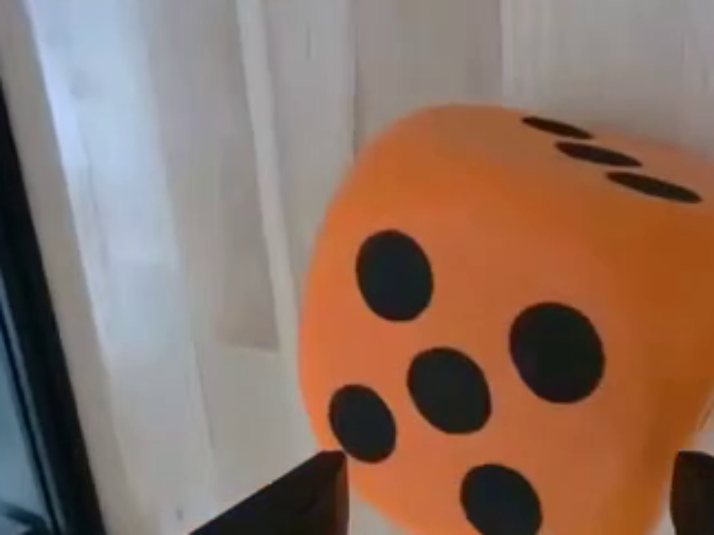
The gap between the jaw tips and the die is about 35 mm.
